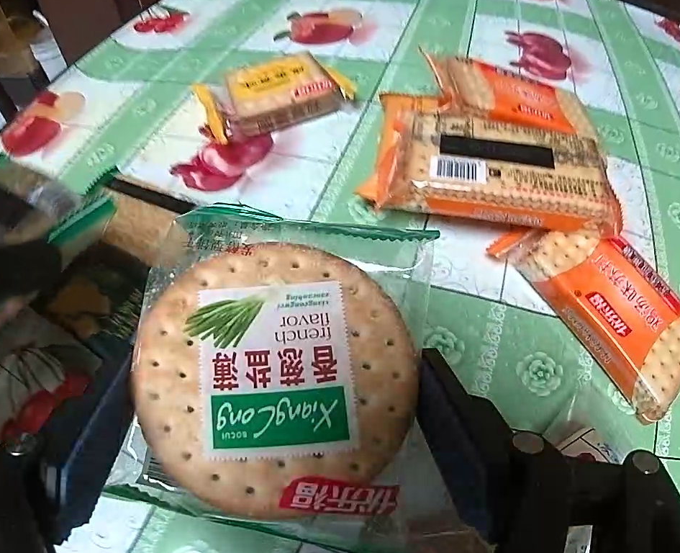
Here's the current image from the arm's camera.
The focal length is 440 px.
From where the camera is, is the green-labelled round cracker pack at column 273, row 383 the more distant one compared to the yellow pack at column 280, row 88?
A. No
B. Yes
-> A
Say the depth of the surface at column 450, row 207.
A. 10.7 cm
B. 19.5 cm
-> B
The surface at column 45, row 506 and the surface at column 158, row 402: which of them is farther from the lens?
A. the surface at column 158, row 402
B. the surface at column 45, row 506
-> A
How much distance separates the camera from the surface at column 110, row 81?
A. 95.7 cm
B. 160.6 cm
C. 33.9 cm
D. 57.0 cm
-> C
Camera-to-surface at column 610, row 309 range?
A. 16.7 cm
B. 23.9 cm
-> A
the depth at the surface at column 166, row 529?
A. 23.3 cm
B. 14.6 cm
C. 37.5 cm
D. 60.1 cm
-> B
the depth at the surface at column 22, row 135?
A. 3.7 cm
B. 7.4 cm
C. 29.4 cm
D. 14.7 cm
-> C
